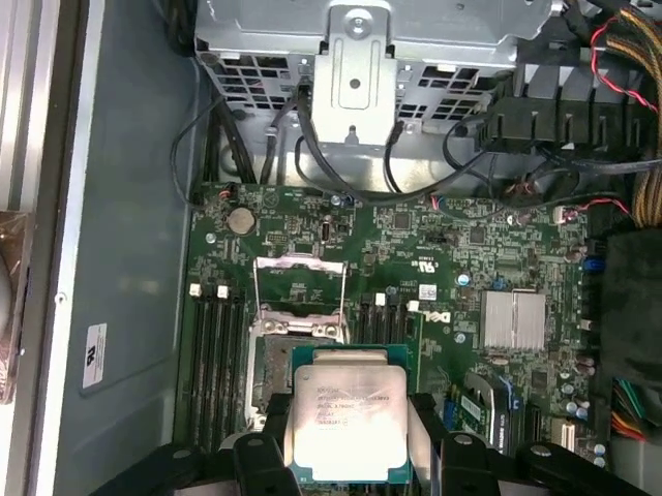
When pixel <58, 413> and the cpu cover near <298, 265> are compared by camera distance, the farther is the cpu cover near <298, 265>.
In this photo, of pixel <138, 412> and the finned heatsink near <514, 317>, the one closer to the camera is pixel <138, 412>.
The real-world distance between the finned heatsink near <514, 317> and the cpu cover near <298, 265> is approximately 16.5 cm.
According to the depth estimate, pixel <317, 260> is 31.4 cm from the camera.
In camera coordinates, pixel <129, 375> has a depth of 24.1 cm.
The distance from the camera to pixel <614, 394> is 28.6 cm.
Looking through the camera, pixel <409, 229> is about 31.6 cm away.
